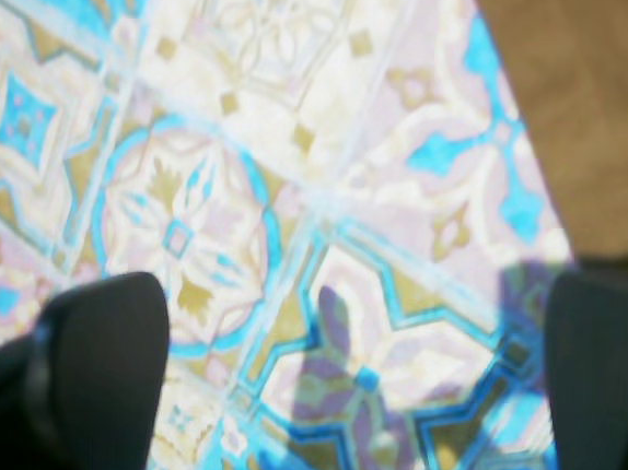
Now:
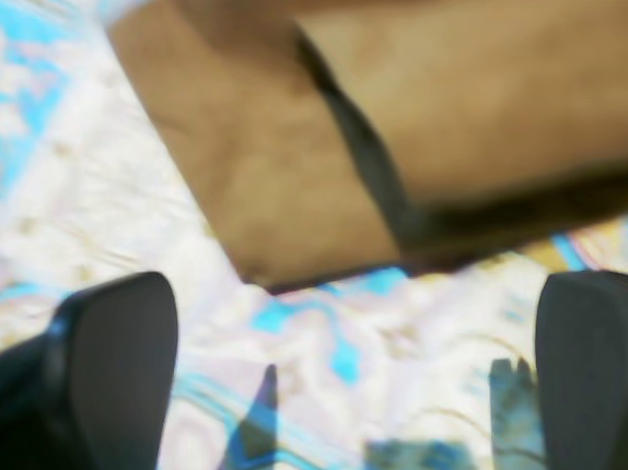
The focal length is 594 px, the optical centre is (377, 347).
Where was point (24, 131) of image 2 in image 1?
out of view
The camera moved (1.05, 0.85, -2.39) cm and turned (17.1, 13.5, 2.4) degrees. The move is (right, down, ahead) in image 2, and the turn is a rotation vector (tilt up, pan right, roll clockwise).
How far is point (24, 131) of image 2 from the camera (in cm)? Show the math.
In image 1: out of view, so can't triangulate
Estimated depth ≈ 24.6 cm
